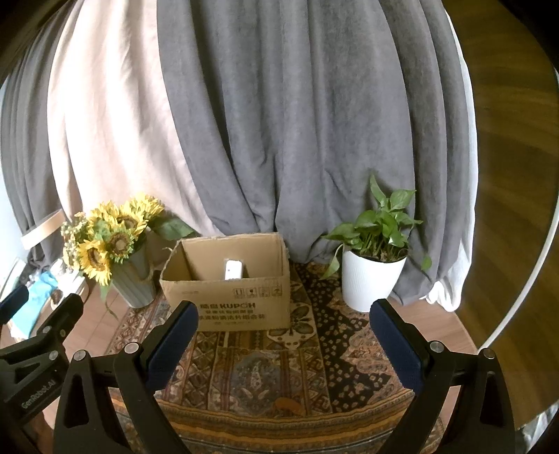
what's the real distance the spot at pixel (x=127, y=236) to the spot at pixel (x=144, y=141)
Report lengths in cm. 22.4 cm
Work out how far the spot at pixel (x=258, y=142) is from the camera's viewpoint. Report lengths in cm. 41.6 cm
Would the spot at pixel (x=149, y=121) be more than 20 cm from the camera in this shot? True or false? true
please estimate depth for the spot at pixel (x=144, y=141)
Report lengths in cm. 38.0 cm
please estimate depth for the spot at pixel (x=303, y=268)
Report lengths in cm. 58.9 cm
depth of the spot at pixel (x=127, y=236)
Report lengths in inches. 13.1 in
